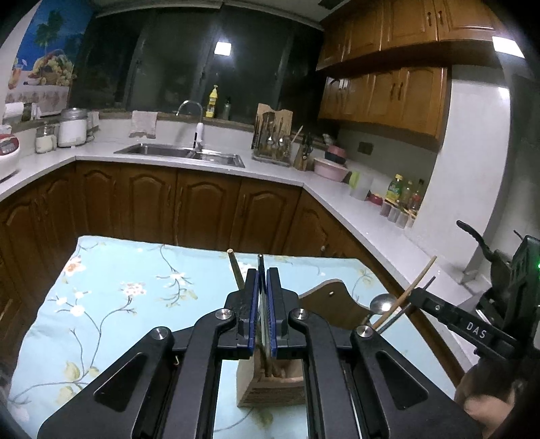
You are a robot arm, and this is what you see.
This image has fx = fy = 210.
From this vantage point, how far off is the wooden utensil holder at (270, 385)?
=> Maybe 0.147 metres.
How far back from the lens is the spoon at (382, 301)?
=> Roughly 0.208 metres from the viewpoint.
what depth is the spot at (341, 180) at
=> The spot at (341, 180) sits about 1.538 metres away.
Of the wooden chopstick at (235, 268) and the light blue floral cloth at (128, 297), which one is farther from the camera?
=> The farther one is the light blue floral cloth.
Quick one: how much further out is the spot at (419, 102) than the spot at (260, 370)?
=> 0.484 metres more distance.
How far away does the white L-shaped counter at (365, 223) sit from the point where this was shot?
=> It's about 0.793 metres away.
